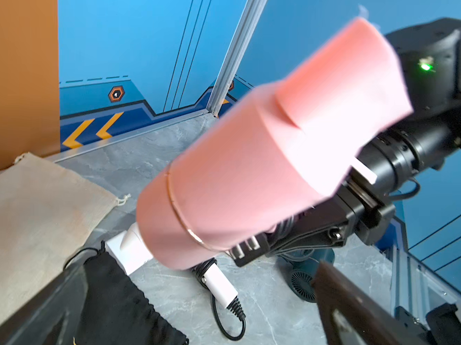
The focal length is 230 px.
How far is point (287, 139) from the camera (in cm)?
9.7
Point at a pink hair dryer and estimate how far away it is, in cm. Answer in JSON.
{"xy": [262, 167], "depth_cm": 10.3}
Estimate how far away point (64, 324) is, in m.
0.08
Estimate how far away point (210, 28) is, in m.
0.70
